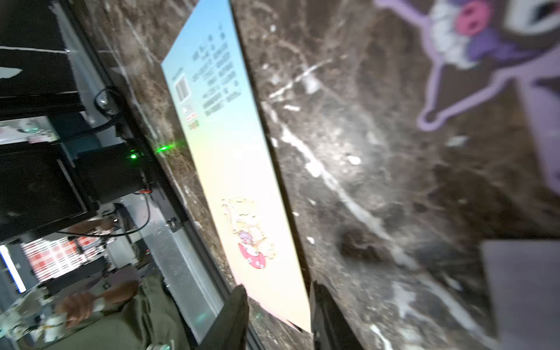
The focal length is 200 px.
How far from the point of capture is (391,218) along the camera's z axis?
0.078 m

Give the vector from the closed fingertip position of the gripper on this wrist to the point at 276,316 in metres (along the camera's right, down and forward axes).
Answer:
(-0.002, 0.065, 0.083)

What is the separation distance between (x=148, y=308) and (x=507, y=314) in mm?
1066

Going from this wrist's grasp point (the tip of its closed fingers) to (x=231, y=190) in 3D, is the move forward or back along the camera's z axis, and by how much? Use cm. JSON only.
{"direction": "forward", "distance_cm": 5.7}

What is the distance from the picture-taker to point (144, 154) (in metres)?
0.255

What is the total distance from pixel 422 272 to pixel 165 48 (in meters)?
0.200

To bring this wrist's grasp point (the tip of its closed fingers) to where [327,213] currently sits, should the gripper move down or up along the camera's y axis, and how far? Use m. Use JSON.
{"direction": "up", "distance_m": 0.035}

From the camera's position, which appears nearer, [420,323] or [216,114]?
[420,323]

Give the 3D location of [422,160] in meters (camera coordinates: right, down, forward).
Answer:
(0.048, -0.006, 0.064)

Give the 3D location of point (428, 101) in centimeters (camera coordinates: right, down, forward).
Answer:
(4.5, -2.2, 5.8)

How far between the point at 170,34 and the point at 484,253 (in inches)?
7.62

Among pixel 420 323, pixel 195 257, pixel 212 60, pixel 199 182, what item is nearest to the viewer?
pixel 420 323

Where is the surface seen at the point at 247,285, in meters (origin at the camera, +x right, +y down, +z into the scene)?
(-0.030, 0.098, 0.196)

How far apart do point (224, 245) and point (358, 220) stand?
150mm

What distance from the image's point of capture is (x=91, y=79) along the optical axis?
32.9 centimetres

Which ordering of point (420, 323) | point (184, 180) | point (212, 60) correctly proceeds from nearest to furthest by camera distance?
point (420, 323), point (212, 60), point (184, 180)

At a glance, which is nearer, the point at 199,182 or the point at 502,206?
the point at 502,206

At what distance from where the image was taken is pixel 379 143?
71 mm

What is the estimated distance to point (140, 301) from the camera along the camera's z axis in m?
0.818

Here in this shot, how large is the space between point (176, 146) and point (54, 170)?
126 millimetres

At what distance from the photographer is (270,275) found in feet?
0.513

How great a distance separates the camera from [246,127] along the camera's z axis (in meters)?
0.115

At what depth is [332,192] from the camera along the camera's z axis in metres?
0.092

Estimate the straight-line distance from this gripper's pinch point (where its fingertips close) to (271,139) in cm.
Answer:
7.2

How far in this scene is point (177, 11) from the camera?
121mm

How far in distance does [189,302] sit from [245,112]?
0.477 meters

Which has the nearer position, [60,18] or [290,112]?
[290,112]
